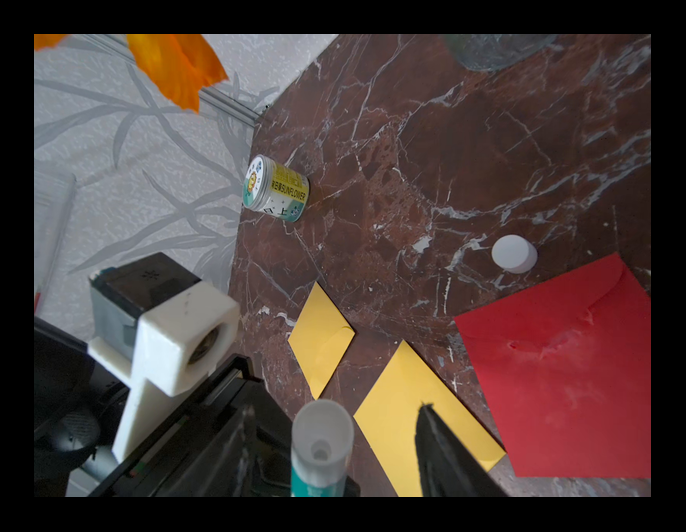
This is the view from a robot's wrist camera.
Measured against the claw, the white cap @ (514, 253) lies right.
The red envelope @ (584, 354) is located 17.4 centimeters from the end effector's fingertips.
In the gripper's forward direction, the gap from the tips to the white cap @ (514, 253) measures 11.0 centimeters.
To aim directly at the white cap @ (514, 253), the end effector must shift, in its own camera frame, up.
